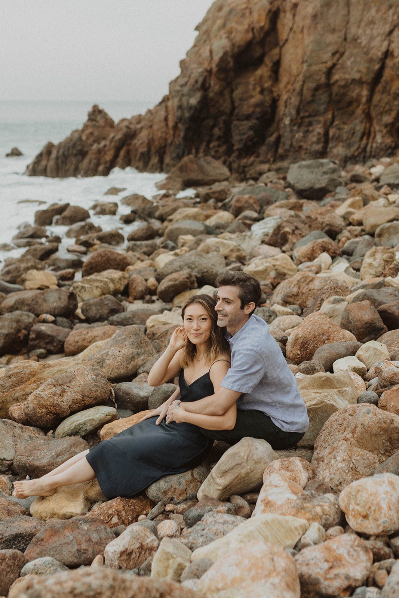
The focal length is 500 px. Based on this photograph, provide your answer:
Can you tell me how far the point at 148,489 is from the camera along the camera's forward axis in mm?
3656

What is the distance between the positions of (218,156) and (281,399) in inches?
855

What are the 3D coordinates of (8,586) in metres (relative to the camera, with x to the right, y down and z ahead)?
(-1.10, 1.65, 2.88)

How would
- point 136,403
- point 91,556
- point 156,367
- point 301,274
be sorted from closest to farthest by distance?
point 91,556
point 156,367
point 136,403
point 301,274

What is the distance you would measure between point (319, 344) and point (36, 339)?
460 centimetres

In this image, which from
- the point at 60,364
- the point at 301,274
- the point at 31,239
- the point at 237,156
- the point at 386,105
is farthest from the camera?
the point at 237,156

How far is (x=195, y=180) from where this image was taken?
2239 centimetres

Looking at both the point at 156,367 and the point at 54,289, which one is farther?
the point at 54,289

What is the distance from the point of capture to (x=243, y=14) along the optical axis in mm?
22344

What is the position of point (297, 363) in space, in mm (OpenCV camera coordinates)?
(1083, 712, 5594)

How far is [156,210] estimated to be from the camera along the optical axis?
18359mm

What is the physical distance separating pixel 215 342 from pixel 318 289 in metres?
4.12

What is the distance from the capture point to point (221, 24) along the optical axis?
23.4m

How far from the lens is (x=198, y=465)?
3.83m

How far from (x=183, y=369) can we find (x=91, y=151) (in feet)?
87.0

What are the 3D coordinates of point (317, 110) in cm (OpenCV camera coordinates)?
(491, -782, 2092)

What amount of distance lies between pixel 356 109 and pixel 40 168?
60.4 ft

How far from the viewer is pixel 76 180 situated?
2694 cm

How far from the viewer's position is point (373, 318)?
18.9ft

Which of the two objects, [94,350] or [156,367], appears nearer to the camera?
[156,367]

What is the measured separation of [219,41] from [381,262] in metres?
18.4

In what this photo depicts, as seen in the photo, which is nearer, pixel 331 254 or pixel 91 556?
pixel 91 556

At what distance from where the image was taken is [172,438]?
3750 mm
